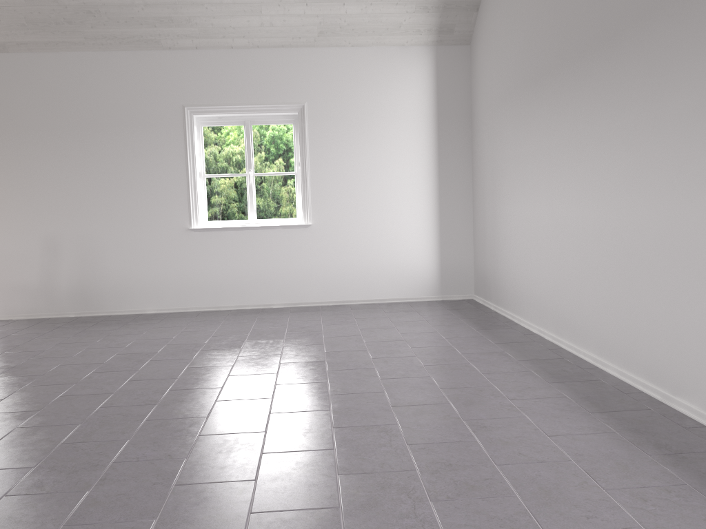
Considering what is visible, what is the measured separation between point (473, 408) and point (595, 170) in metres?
1.66

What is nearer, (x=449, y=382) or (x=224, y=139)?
(x=449, y=382)

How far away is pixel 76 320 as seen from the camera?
19.7ft

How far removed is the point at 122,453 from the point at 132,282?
394 cm

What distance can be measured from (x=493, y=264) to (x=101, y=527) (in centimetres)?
446

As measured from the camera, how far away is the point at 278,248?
6.33 metres

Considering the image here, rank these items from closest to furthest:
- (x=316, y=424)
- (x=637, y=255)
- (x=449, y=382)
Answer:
1. (x=316, y=424)
2. (x=637, y=255)
3. (x=449, y=382)

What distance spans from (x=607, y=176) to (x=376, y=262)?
10.4 feet

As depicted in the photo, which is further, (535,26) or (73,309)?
(73,309)

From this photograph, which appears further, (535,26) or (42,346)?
(42,346)

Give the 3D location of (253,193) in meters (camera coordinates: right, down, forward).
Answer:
(-1.05, -0.75, 6.45)

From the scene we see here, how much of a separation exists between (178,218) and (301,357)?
9.02ft

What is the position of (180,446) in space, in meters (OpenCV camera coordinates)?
(-0.75, 0.79, 2.64)

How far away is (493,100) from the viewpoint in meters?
5.58

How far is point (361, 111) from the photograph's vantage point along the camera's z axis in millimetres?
6270

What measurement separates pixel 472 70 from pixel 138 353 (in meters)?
4.22

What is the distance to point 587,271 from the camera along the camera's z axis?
12.5 feet

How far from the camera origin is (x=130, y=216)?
6.20 m

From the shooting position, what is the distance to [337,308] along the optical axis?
621cm

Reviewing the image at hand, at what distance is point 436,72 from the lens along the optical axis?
6.29 m

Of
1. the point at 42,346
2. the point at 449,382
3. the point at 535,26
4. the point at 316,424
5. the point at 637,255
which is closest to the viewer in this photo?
the point at 316,424

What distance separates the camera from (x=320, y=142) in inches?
247

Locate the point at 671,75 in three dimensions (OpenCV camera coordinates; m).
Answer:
(1.49, -0.88, 2.86)
